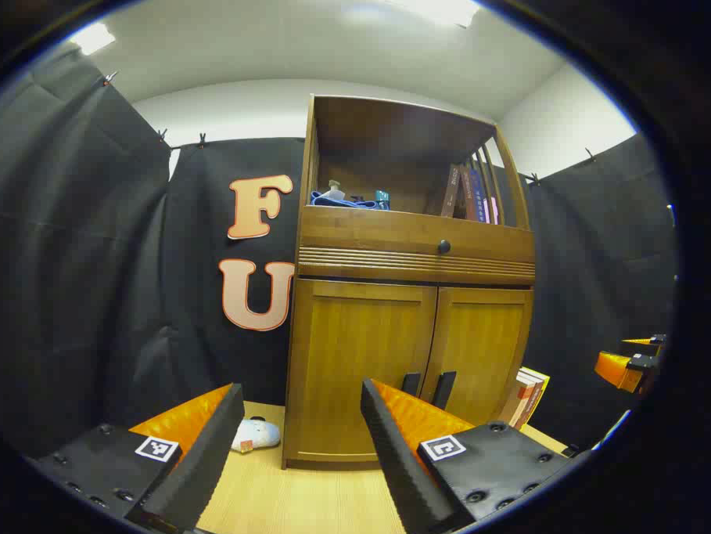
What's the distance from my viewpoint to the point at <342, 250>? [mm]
460 millimetres
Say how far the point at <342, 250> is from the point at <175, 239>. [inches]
33.8 inches
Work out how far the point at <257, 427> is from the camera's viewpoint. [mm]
551 millimetres
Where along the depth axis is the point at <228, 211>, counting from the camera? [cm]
95.0 centimetres
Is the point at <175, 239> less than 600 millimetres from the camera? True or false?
false
